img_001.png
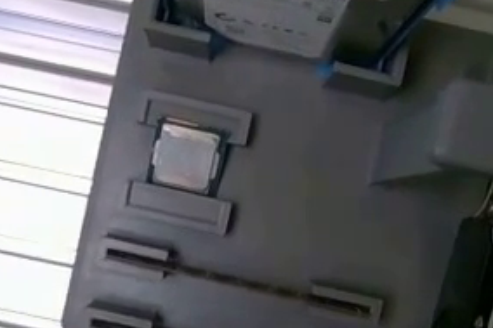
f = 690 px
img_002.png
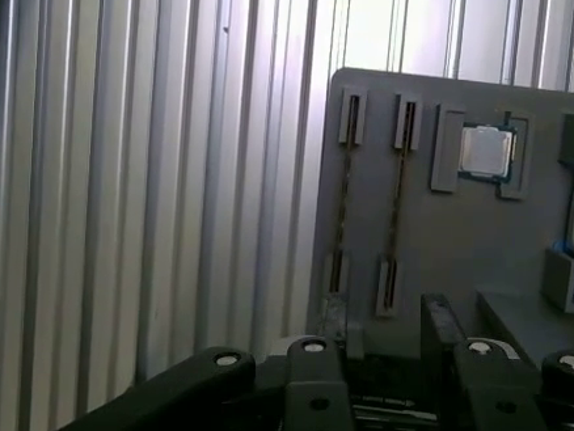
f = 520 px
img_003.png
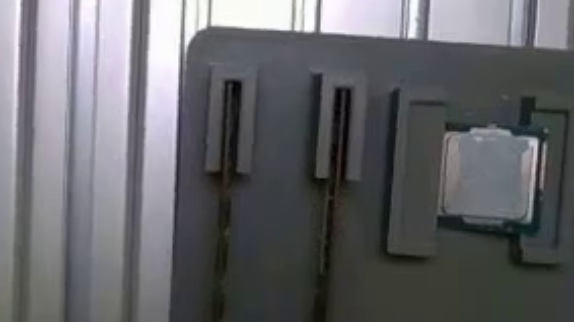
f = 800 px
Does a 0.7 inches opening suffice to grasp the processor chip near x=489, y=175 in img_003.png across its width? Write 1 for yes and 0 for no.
0
